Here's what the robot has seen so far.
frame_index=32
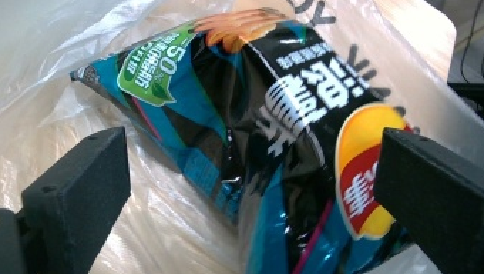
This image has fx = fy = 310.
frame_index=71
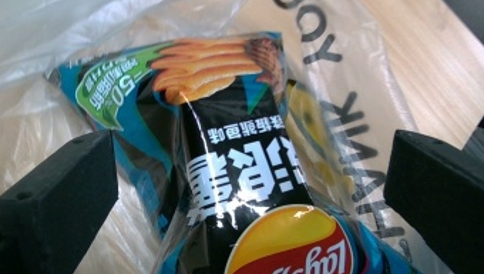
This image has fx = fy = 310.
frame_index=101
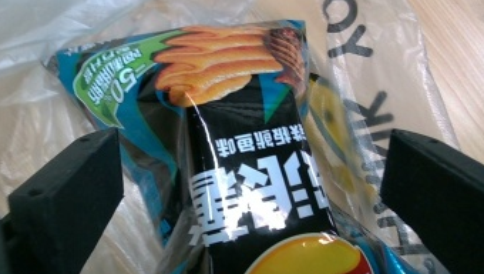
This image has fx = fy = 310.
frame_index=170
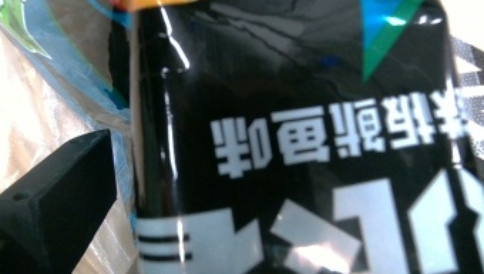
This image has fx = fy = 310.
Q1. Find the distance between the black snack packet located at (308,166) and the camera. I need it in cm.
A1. Roughly 3.6 centimeters

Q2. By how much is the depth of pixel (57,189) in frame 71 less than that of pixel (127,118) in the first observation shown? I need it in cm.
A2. 13.0 centimeters

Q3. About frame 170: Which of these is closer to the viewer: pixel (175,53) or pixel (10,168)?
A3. Pixel (175,53)

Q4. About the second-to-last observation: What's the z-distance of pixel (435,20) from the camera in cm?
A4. Roughly 30.3 centimeters

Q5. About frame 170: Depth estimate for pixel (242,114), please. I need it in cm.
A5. Roughly 3.5 centimeters

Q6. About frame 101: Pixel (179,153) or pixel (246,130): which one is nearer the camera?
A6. Pixel (246,130)

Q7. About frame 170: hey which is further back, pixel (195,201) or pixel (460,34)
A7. Pixel (460,34)

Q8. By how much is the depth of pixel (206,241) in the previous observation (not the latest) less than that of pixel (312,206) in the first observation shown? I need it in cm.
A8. 2.3 centimeters

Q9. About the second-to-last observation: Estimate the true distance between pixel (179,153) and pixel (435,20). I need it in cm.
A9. Roughly 29.8 centimeters

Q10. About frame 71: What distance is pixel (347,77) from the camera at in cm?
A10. Roughly 22.4 centimeters

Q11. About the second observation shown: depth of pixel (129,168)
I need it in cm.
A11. Roughly 18.9 centimeters

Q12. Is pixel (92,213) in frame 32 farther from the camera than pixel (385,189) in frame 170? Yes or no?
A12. Yes

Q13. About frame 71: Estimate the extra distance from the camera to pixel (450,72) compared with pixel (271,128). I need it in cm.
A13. Roughly 21.3 centimeters

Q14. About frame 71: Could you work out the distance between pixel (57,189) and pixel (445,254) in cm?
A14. Roughly 9.1 centimeters

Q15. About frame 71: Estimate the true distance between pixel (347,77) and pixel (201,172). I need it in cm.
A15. Roughly 15.0 centimeters

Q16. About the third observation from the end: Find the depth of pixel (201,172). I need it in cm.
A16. Roughly 11.9 centimeters

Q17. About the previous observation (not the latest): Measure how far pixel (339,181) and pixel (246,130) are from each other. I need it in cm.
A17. Roughly 13.3 centimeters

